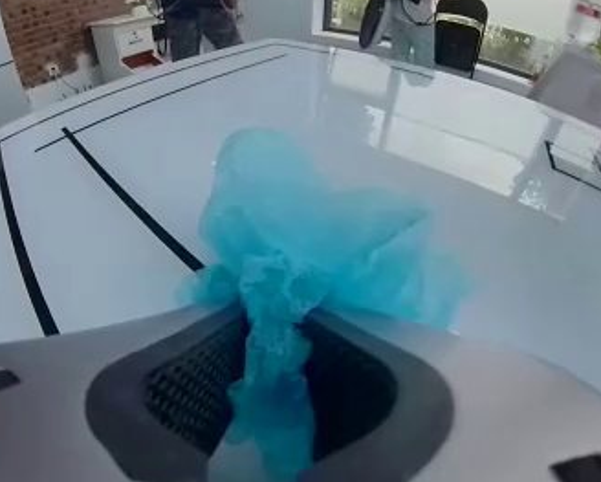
From this vantage point, how far off is the white table @ [486, 202]? I need it in centimeters. Format: JSON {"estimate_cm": 18.5}
